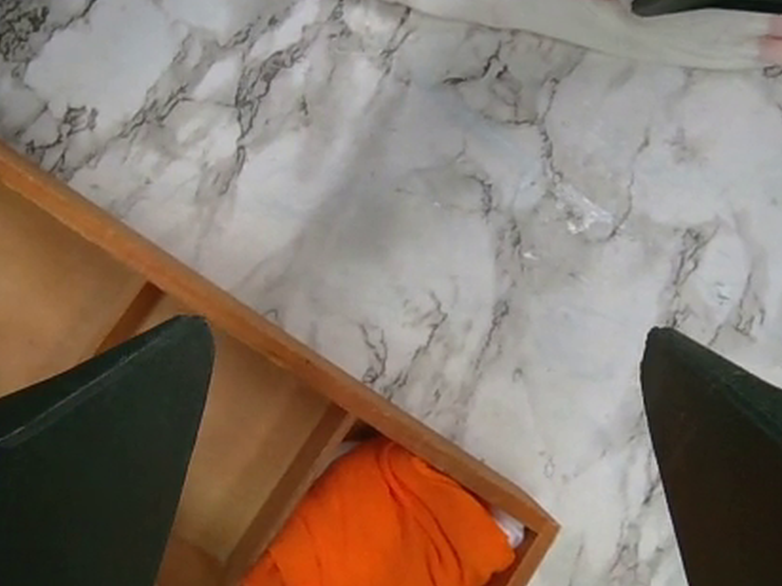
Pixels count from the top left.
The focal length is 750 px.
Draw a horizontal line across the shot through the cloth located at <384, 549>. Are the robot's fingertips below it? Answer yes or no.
no

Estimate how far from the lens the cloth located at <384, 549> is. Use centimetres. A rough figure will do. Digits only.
26

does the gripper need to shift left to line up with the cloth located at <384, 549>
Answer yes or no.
yes

